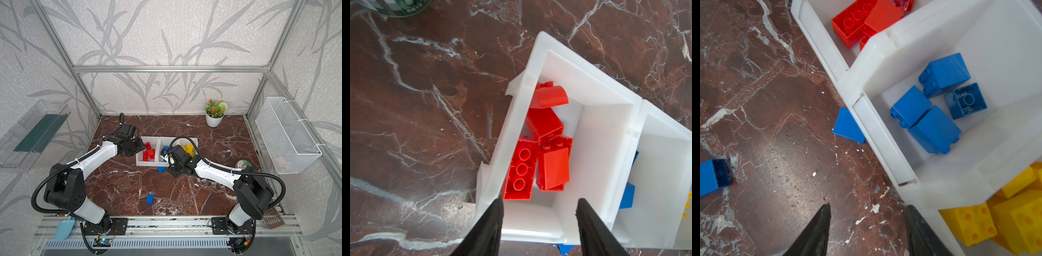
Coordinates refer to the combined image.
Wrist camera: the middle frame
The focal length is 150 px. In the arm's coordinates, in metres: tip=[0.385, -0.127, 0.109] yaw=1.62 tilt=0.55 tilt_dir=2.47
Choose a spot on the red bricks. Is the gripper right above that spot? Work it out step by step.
Red bricks: pixel (544, 146)
Going straight down, the gripper lands at: (512, 166)
Offset right in the image ≈ 0.033 m
Offset up in the image ≈ 0.021 m
Image right, in the arm's axes = (cos(yaw), sin(yaw)) = (cos(1.62), sin(1.62)) = (-0.049, 0.999)
Image up, in the arm's axes = (-sin(yaw), cos(yaw)) = (-0.999, -0.049)
Move = offset right × image right + offset up × image up = 0.033 × (-0.049, 0.999) + 0.021 × (-0.999, -0.049) = (-0.023, 0.032) m
Target = tip + move = (0.385, -0.127) + (-0.023, 0.032) = (0.362, -0.095) m
Length of the move = √((-0.023)² + 0.032²) = 0.039 m
Lined up (within 0.02 m)? 0.039 ≥ 0.02, so no
